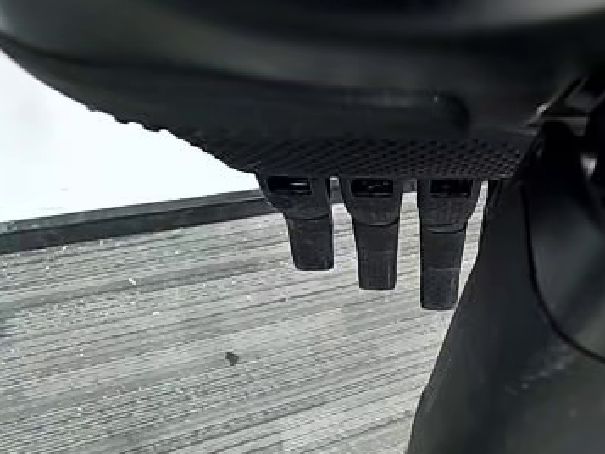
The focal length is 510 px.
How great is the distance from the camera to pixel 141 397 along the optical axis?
56.0 centimetres

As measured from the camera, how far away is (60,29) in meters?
0.059

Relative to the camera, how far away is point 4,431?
1.771 feet

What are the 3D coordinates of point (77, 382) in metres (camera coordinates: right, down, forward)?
(-0.214, 0.154, 0.555)

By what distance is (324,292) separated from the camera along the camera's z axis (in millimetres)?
607

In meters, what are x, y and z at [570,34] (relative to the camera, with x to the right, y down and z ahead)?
(0.025, -0.018, 0.046)

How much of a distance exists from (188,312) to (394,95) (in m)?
0.551

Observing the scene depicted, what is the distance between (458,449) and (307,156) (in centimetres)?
5.1

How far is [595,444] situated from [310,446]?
0.565 m

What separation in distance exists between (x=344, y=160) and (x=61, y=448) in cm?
56.1

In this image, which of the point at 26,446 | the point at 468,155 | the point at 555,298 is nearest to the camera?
the point at 555,298

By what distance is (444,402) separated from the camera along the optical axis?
2.78 inches

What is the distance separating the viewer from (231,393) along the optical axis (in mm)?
573

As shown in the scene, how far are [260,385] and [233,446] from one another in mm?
68

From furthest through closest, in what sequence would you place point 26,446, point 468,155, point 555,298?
point 26,446, point 468,155, point 555,298

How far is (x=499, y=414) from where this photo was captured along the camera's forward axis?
60 mm

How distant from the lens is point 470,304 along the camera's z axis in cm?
6.7

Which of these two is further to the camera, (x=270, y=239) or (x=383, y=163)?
(x=270, y=239)

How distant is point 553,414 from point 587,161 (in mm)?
31

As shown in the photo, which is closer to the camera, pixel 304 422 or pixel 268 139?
pixel 268 139

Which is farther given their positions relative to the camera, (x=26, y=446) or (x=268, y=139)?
(x=26, y=446)

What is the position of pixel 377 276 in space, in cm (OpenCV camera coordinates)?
(2.9, 2.0, 20.2)

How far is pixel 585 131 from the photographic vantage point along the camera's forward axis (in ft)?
0.183
